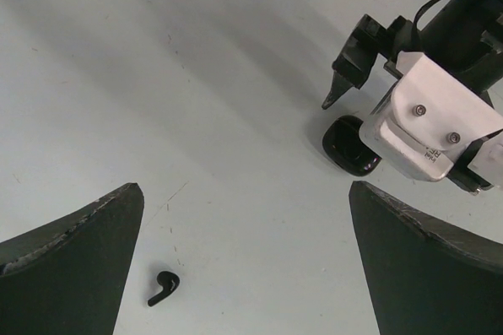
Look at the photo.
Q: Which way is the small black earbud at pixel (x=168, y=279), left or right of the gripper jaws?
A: left
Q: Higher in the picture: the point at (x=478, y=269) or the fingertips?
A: the fingertips
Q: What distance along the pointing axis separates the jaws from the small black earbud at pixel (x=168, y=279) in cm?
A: 2.2 centimetres
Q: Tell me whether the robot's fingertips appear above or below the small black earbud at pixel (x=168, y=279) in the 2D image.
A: above
